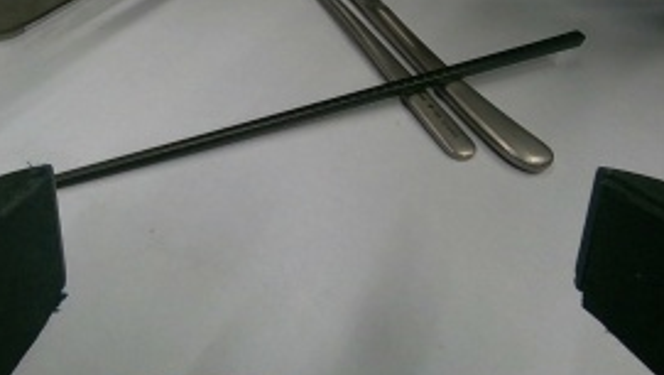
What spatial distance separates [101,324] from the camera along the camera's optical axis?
0.446 feet

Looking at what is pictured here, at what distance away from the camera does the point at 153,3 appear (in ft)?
0.757

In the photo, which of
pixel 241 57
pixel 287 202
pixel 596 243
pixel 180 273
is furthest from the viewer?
pixel 241 57

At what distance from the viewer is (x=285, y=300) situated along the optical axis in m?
0.153

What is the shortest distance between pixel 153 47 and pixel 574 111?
0.603 feet

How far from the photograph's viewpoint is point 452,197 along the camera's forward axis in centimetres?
19.3

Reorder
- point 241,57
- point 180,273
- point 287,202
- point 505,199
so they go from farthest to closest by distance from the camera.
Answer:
1. point 241,57
2. point 505,199
3. point 287,202
4. point 180,273

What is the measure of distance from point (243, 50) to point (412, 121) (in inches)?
3.04

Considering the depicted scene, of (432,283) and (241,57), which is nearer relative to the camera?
(432,283)

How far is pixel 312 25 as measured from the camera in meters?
0.245

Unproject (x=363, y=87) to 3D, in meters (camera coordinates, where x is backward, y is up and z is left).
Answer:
(-0.223, 0.042, -0.013)

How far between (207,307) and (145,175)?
0.169ft

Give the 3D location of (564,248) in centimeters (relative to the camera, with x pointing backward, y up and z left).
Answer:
(-18.9, -2.0, -7.7)

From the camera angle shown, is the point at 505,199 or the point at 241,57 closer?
the point at 505,199

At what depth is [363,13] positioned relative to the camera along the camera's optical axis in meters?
0.256

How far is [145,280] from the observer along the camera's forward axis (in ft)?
0.481

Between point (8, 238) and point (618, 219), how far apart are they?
0.273 ft

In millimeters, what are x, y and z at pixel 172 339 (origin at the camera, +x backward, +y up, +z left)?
(-138, -40, 42)

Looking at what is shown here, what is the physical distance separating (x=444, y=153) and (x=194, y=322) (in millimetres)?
114

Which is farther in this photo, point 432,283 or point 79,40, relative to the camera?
point 79,40

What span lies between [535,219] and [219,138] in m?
0.114

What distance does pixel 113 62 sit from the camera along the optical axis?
0.200m

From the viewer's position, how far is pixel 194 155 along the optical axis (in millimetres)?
180
